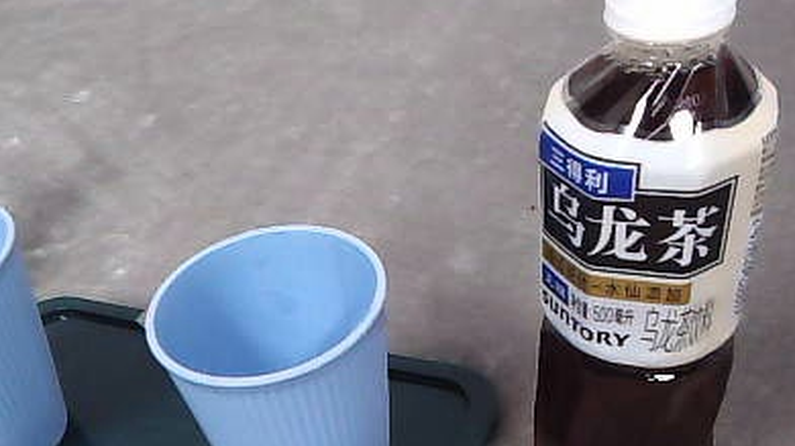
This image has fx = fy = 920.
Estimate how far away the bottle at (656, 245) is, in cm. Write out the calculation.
Real size ≈ 5.5 cm
Edge pixels: (543, 223), (751, 264)
Size in the image = √((751 − 543)² + (264 − 223)²) = 212 px
Distance from the camera = focal length × real size ÷ size in the image = 920 × 5.5 ÷ 212 = 23.9 cm
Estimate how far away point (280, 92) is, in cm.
63.8
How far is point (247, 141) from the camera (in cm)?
59.8
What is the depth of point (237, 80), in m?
0.662
